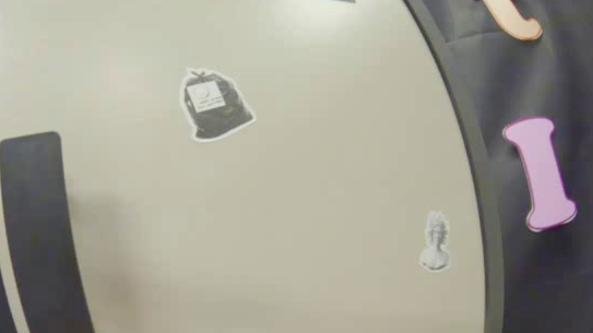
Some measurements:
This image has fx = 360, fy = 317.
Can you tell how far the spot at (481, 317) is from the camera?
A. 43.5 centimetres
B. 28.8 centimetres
B

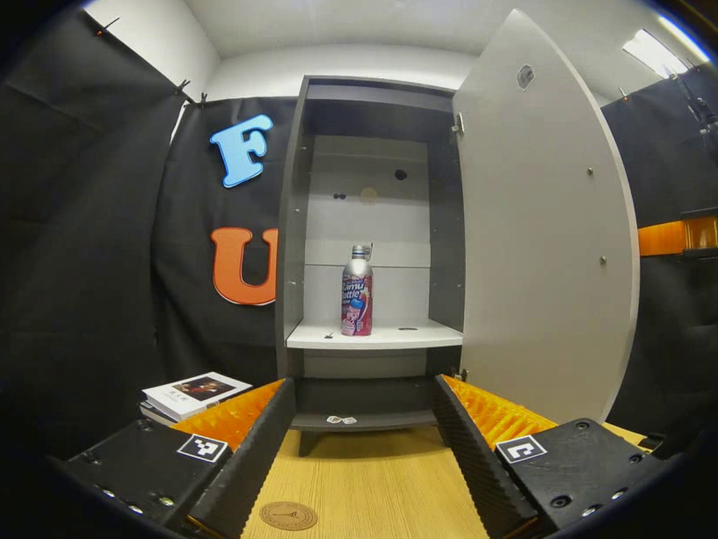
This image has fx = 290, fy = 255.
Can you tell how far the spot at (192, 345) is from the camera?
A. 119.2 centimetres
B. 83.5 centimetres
B

